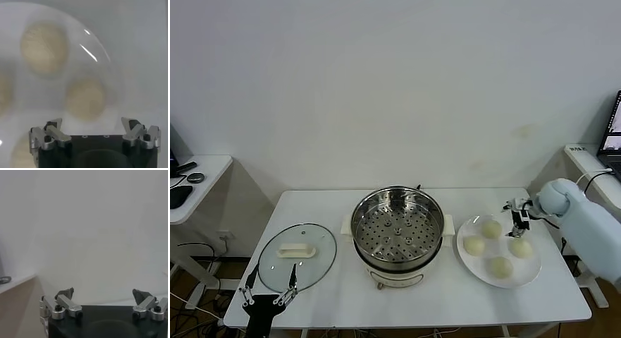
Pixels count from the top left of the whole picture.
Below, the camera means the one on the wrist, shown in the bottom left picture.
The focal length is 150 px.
Operator: Could you tell me how far apart the spot at pixel (100, 298) and the spot at pixel (163, 267) really are?
Robot: Around 0.336 m, point to point.
Operator: Depth estimate for the spot at pixel (100, 220), please.
Robot: Depth: 0.706 m.
Operator: distance from camera to the spot at pixel (140, 199)?
Robot: That's 0.661 m.
Operator: Along the viewing direction, how far away is the spot at pixel (121, 229)?
Robot: The spot at pixel (121, 229) sits about 0.692 m away.
Operator: Distance of the spot at pixel (163, 267) from the lens?
Robot: 0.675 m.
Operator: the spot at pixel (100, 298) further than 0.3 m from cam
(Y/N)
Robot: Y
